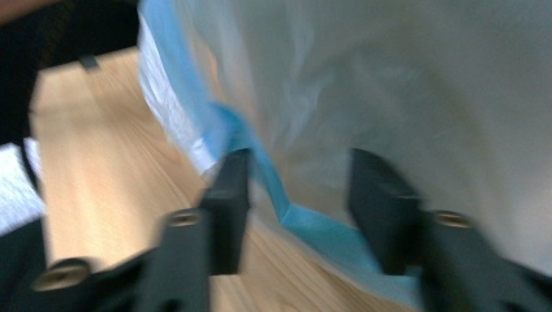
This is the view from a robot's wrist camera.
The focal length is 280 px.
<question>pixel (428, 233) or pixel (103, 107) nearer to camera</question>
<answer>It's pixel (428, 233).</answer>
<question>what depth is pixel (142, 109) at
No need to be exact.</question>
<answer>Maybe 304mm.</answer>
<question>Estimate how far from the lens pixel (38, 265) is. No need to be exact.</question>
<answer>Close to 223mm.</answer>
<question>What's the distance from my viewpoint to pixel (142, 148)? No need to be exact.</question>
<answer>About 252mm from the camera.</answer>
<question>How far away does pixel (120, 109) sit from the point where this was shot? No need to be exact.</question>
<answer>307mm from the camera.</answer>
<question>pixel (206, 211) further than 100mm from cam</question>
<answer>no</answer>
